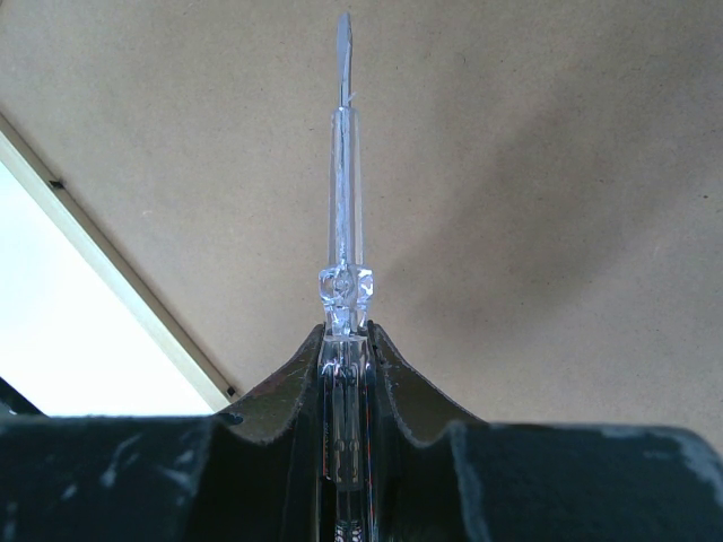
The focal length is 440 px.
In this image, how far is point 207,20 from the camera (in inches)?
6.45

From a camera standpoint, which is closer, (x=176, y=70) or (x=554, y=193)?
(x=554, y=193)

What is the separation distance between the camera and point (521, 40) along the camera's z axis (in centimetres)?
13.3

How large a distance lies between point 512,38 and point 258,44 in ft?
0.292

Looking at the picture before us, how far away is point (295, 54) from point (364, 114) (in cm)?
3.3

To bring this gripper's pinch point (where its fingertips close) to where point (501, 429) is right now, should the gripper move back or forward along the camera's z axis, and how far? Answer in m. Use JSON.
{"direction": "back", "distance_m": 0.115}

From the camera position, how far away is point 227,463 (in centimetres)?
3.2

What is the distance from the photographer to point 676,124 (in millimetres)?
128

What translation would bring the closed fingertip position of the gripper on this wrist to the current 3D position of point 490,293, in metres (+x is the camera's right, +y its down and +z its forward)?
(0.053, -0.013, 0.018)

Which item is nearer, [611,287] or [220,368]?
[611,287]

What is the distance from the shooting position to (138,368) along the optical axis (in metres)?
0.261

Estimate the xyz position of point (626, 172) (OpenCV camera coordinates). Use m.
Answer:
(0.083, -0.032, 0.137)

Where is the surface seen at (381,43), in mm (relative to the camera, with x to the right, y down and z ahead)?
(7, -77, 147)

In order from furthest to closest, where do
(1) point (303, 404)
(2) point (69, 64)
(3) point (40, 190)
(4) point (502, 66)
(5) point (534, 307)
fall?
(3) point (40, 190), (2) point (69, 64), (5) point (534, 307), (4) point (502, 66), (1) point (303, 404)

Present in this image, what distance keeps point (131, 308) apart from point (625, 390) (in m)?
0.237

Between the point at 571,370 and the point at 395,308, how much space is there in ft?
0.235

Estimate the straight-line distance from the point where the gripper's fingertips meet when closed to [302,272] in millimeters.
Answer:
54

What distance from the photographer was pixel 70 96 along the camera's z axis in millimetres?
199

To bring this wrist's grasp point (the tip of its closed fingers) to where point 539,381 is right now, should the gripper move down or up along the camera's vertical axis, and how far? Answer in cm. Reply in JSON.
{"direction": "down", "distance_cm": 2.2}

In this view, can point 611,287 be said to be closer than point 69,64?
Yes

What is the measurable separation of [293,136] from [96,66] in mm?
96

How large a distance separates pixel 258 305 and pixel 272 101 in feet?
0.301

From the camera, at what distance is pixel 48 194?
0.747 feet

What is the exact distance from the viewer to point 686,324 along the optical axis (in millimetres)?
148

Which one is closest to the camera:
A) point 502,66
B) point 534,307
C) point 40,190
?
point 502,66

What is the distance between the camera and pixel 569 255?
6.01 inches

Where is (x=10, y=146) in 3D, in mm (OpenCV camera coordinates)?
(-180, -66, 224)
